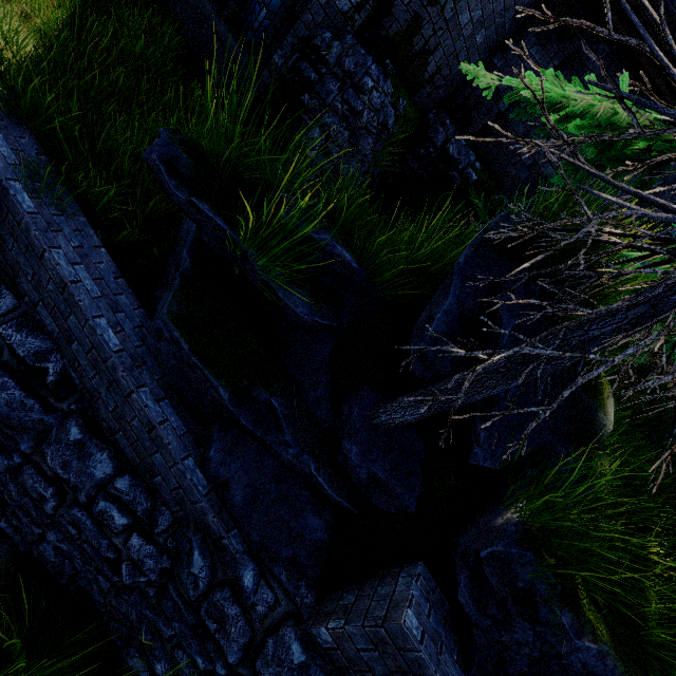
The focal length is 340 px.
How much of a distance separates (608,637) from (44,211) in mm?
5576

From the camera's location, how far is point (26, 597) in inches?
130

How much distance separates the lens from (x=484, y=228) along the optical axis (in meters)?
3.45

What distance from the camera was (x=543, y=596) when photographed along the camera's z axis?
2.14 m

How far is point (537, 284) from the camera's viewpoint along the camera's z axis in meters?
3.02

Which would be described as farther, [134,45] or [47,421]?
[134,45]

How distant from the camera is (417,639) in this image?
225 centimetres

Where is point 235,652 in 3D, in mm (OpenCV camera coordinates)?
(-842, 2569, 2764)

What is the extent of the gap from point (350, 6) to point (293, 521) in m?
7.24

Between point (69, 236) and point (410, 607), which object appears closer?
point (410, 607)

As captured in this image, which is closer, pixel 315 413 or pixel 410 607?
pixel 410 607

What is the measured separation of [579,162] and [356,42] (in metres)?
5.48

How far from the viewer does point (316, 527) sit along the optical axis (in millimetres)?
3047

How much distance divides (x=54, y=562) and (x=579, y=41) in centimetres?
1135

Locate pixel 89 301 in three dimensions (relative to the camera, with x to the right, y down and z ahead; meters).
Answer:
(-2.26, -0.33, 3.06)

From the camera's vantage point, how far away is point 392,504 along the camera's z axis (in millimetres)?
2900

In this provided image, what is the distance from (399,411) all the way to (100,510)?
295cm

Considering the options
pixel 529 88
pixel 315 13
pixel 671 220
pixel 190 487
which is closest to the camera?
pixel 529 88

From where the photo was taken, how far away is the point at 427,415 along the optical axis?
2.83 metres

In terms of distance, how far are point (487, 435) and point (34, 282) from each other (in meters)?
4.36

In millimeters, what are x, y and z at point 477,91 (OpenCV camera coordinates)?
(3026, -5333, 7309)

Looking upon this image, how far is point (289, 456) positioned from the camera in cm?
294

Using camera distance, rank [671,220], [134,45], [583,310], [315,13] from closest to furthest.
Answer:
[671,220] → [583,310] → [134,45] → [315,13]
